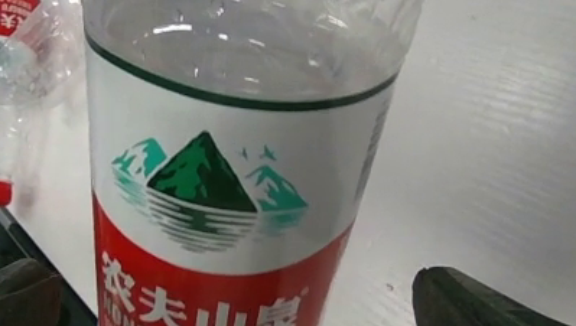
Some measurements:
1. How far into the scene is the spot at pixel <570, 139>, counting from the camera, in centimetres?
26.0 centimetres
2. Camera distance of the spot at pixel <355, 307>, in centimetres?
30.9 centimetres
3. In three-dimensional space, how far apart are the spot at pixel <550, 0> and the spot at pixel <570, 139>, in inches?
2.4 inches
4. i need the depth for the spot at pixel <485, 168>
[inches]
11.0 inches
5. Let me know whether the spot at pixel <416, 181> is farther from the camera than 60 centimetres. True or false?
false
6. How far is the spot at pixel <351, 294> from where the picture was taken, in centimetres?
31.2 centimetres
